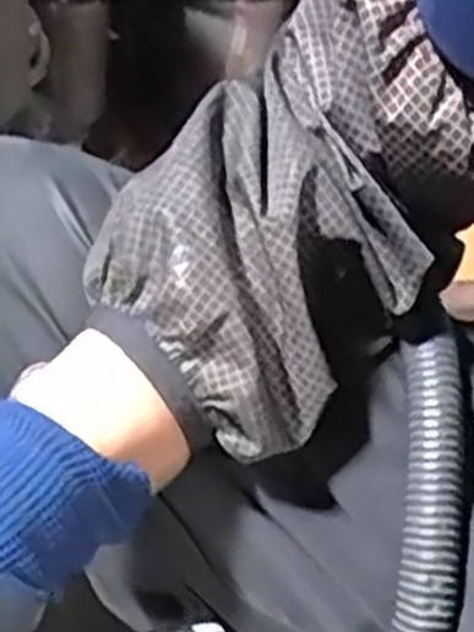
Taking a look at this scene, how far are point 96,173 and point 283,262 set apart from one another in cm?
11.8

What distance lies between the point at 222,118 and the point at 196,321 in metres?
0.08

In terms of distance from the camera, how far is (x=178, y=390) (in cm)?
31.8

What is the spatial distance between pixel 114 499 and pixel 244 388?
0.183ft

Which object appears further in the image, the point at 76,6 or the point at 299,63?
the point at 76,6

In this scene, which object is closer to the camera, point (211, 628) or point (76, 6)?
point (211, 628)

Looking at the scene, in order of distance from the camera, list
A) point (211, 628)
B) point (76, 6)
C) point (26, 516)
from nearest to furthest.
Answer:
point (26, 516) < point (211, 628) < point (76, 6)

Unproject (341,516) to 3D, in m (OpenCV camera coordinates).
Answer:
(0.040, 0.077, 0.361)

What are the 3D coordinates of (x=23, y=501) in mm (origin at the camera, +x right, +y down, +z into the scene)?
(-64, 56, 280)

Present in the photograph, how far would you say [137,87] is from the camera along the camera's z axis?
106.7 centimetres

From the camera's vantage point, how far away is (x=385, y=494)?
35.8cm

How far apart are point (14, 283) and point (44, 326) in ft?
0.07

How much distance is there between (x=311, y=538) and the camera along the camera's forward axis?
1.184ft

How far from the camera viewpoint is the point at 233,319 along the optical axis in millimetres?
310

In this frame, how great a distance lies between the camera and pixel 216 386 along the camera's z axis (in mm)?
314

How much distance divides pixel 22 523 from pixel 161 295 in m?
0.09

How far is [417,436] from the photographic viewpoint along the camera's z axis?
35.6 centimetres

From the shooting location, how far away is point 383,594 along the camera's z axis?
1.172 ft

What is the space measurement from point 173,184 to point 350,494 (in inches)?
5.20

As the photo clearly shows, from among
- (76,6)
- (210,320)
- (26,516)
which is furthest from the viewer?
(76,6)

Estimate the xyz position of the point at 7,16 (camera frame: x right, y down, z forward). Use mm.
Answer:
(-129, -164, 556)

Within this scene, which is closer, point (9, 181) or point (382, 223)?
point (382, 223)

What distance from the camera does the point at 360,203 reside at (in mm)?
343
